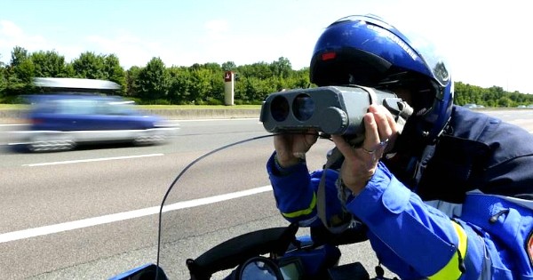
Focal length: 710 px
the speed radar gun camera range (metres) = 1.31
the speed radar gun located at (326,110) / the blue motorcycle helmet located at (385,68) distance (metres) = 0.24
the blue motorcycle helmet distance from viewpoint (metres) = 1.48
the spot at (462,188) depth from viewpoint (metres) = 1.45
